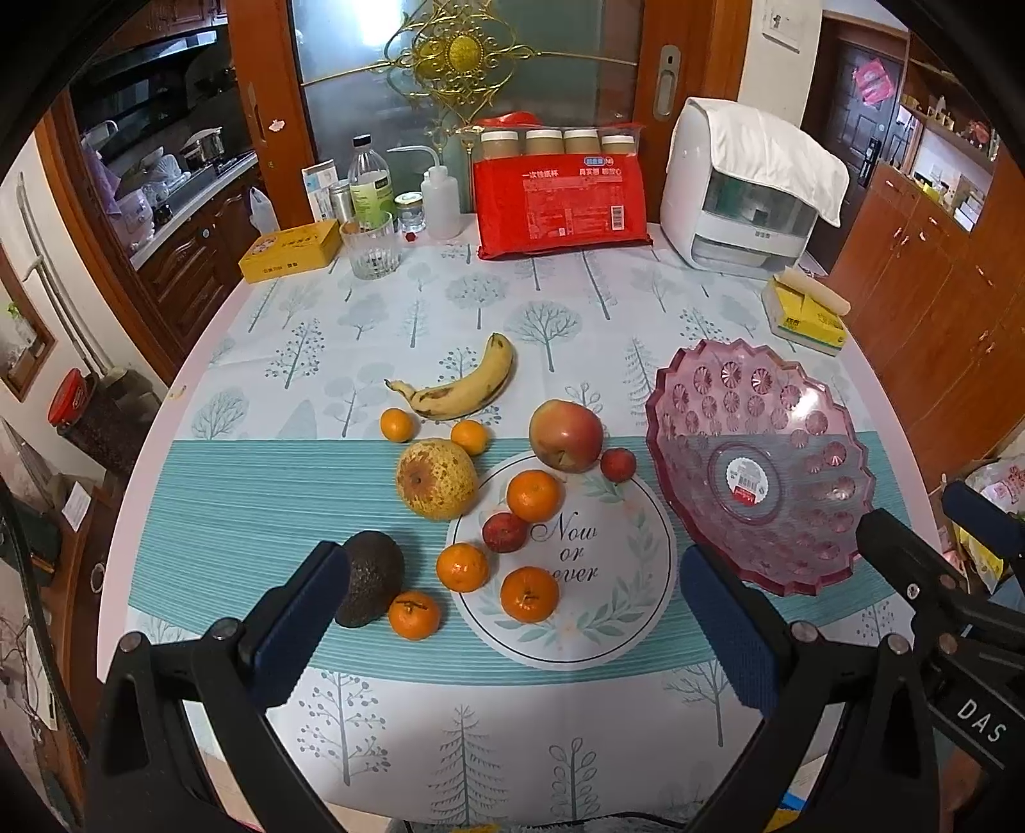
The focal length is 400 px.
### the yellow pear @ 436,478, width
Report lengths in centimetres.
7.0 cm

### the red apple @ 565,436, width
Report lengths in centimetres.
6.6 cm

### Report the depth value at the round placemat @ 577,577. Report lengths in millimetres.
316 mm

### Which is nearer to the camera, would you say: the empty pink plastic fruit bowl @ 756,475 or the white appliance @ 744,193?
The empty pink plastic fruit bowl

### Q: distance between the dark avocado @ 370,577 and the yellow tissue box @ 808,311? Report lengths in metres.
0.655 m

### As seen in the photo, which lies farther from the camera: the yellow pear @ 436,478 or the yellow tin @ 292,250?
The yellow tin

